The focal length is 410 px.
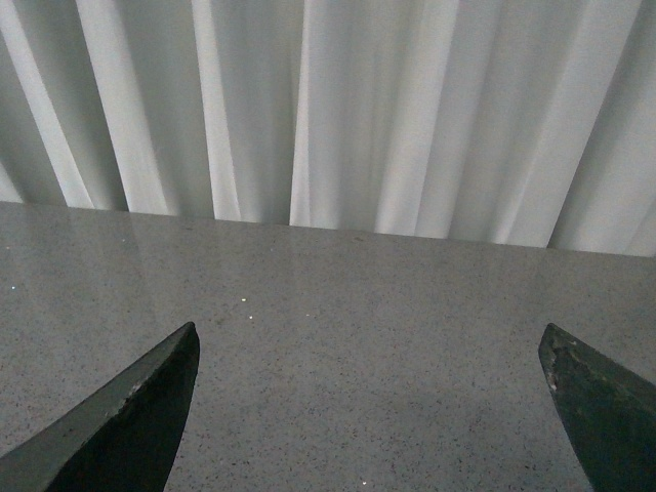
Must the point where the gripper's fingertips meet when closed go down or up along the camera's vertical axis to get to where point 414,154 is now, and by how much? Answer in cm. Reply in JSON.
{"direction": "up", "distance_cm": 16.6}

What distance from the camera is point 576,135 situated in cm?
55.3

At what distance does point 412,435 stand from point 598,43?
49.7 cm

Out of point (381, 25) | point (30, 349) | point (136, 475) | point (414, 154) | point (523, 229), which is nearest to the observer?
point (136, 475)

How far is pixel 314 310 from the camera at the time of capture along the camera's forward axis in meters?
0.52

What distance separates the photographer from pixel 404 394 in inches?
16.17

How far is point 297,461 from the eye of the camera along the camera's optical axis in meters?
0.35

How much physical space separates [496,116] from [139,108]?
52.0 cm

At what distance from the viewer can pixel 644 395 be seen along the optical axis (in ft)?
0.24

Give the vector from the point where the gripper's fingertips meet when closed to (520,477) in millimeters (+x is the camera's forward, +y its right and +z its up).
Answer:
(237, 152, -167)

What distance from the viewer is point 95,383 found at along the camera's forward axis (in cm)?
40.8

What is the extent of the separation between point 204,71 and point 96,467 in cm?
58.2

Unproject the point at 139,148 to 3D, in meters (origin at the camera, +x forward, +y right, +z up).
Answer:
(0.643, -0.297, 0.165)

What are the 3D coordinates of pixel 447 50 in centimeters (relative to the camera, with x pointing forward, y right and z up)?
(51.3, 15.2, 25.4)

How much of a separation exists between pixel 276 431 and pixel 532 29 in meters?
0.56

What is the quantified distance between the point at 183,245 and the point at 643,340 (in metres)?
0.64

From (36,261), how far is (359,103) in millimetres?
527

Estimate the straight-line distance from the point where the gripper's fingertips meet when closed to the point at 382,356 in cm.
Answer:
36.8

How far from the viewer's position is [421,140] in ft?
1.93

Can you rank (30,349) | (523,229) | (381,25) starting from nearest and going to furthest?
(30,349) → (381,25) → (523,229)

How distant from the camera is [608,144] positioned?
575 millimetres

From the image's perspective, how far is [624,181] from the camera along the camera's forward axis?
587mm

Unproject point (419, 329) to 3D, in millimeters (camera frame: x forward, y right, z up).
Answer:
(494, 111, -94)

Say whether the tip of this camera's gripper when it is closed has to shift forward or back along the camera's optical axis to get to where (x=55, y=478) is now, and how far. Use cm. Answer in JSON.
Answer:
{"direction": "back", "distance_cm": 4.5}

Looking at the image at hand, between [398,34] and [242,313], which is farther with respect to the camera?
[398,34]

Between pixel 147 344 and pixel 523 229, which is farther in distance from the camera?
pixel 523 229

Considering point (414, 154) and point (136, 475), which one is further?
point (414, 154)
